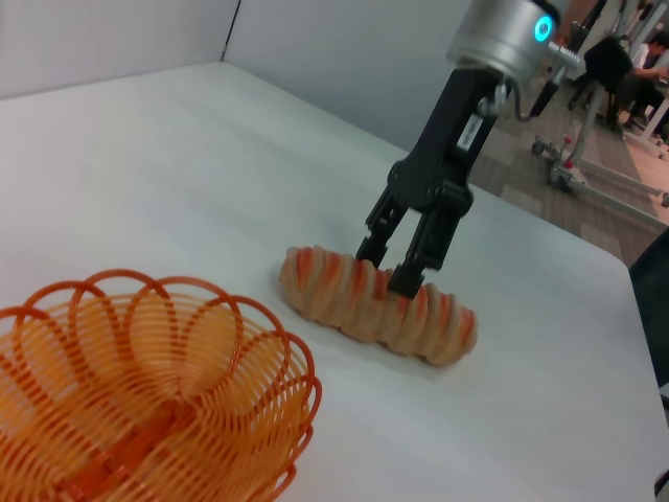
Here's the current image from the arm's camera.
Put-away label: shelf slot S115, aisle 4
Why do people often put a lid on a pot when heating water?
To trap heat so it boils faster
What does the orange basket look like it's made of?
Woven plastic strands
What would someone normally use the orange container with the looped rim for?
Holding fruit, bread or snacks
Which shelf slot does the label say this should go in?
The label says it goes in shelf slot S115.
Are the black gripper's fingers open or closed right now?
Partly open
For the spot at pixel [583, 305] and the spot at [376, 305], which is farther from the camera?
the spot at pixel [583, 305]
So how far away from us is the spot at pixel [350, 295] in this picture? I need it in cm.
39.4 cm
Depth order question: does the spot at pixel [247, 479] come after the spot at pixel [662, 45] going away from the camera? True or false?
false
